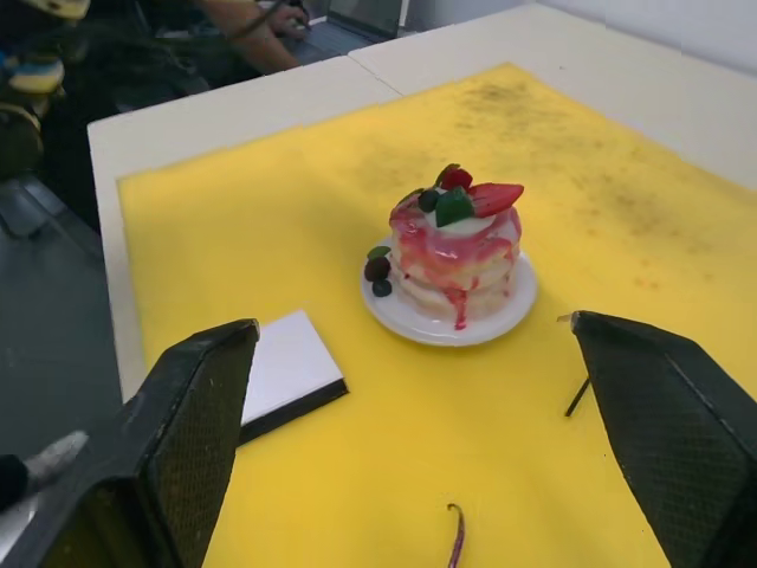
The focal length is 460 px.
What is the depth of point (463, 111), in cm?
52.3
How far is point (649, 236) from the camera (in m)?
0.361
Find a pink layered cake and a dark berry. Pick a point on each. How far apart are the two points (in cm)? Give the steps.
Pink layered cake: pixel (455, 230), depth ≈ 26.6 cm
Dark berry: pixel (376, 266), depth ≈ 31.6 cm
Offset across the image ≈ 5.0 cm
Depth offset = 31.6 − 26.6 = 5.0 cm
Straight-line distance = √(offset across the image² + depth offset²) = √(5.0² + 5.0²) = 7.1 cm
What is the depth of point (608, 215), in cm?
38.1
